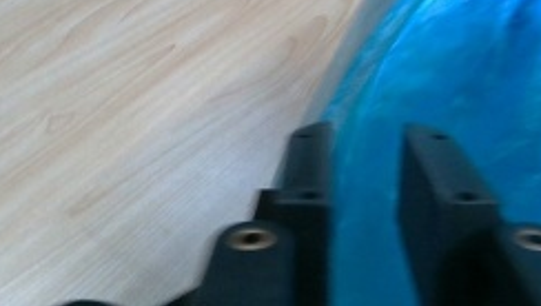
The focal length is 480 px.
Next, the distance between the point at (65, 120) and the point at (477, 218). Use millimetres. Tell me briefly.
About 295 mm.

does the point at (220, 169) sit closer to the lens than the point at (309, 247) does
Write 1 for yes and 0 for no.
0

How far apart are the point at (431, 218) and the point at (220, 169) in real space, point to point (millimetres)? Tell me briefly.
About 236 mm apart.

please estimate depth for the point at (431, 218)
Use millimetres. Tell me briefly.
Approximately 79 mm.

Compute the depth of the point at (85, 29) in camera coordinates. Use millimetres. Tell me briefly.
Depth: 371 mm.

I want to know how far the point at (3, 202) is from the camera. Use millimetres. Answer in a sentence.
I'd estimate 280 mm.

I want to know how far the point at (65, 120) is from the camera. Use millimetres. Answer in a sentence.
The camera is 318 mm from the point at (65, 120).

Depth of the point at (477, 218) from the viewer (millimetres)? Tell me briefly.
Looks like 73 mm.

